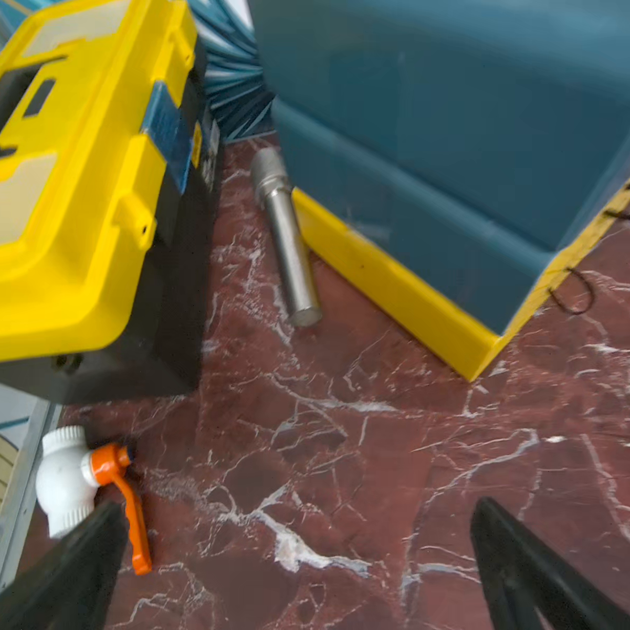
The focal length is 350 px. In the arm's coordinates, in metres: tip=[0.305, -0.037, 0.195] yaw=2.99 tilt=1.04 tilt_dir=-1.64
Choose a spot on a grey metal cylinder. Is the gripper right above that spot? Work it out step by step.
Grey metal cylinder: at (287, 240)
Spot straight below the gripper: (334, 535)
Gap right in the picture ≈ -0.029 m
Gap up in the picture ≈ 0.235 m
Picture right, in the arm's axes = (cos(yaw), sin(yaw)) = (cos(2.99), sin(2.99)) = (-0.989, 0.151)
Picture up, in the arm's axes = (-sin(yaw), cos(yaw)) = (-0.151, -0.989)
Move = gap right * picture right + gap up * picture up = -0.029 * (-0.989, 0.151) + 0.235 * (-0.151, -0.989) = (-0.007, -0.237) m
New position = tip + move = (0.305, -0.037) + (-0.007, -0.237) = (0.298, -0.274) m
Distance to move = sqrt((-0.007)^2 + (-0.237)^2) = 0.237 m
Lined up (within 0.02 m)? 0.237 >= 0.02, so no
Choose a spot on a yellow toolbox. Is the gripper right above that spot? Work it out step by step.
Yellow toolbox: at (21, 207)
Spot straight below the gripper: (334, 535)
Gap right in the picture ≈ -0.158 m
Gap up in the picture ≈ 0.148 m
Picture right, in the arm's axes = (cos(yaw), sin(yaw)) = (cos(2.99), sin(2.99)) = (-0.989, 0.151)
Picture up, in the arm's axes = (-sin(yaw), cos(yaw)) = (-0.151, -0.989)
Move = gap right * picture right + gap up * picture up = -0.158 * (-0.989, 0.151) + 0.148 * (-0.151, -0.989) = (0.134, -0.170) m
New position = tip + move = (0.305, -0.037) + (0.134, -0.170) = (0.439, -0.207) m
Distance to move = sqrt(0.134^2 + (-0.170)^2) = 0.216 m
Lined up (within 0.02 m)? 0.216 >= 0.02, so no
